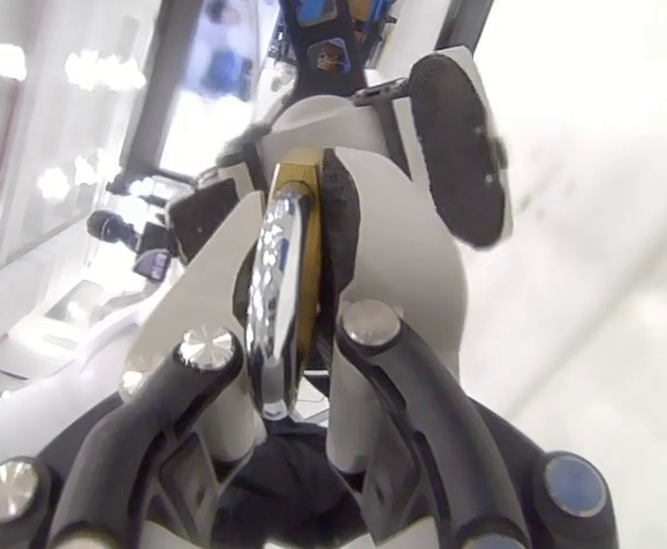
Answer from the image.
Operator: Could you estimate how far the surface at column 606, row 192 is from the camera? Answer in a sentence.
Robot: I'd say 11.1 inches.
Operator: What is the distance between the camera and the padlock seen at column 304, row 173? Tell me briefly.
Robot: Estimated at 4.5 inches.
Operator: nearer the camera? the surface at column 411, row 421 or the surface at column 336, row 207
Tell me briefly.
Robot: The surface at column 411, row 421, I think.
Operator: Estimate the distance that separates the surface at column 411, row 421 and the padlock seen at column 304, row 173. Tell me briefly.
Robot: ~2.2 inches
